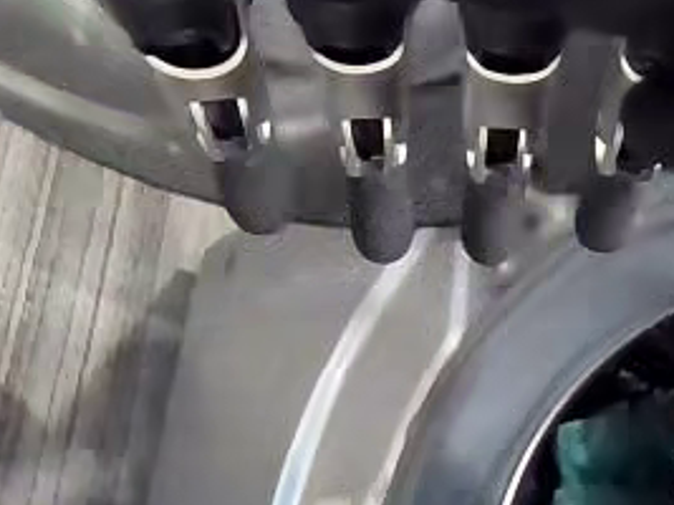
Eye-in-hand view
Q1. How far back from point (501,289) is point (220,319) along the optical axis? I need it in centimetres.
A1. 28

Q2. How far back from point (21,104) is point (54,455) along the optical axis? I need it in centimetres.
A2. 25

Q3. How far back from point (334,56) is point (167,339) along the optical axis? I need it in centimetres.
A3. 51

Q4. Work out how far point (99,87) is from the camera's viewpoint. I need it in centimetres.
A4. 32

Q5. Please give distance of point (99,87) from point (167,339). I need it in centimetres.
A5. 35

